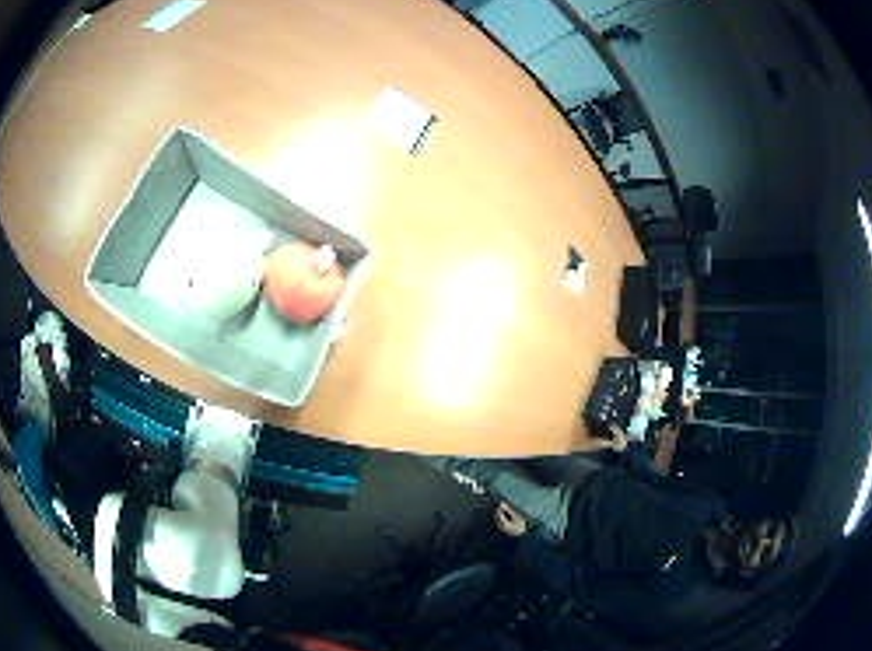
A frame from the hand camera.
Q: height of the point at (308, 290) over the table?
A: 10.4cm
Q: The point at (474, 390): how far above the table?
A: 0.0cm
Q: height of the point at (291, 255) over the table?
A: 9.0cm
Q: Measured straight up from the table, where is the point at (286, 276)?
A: 9.5cm
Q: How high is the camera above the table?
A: 50.1cm
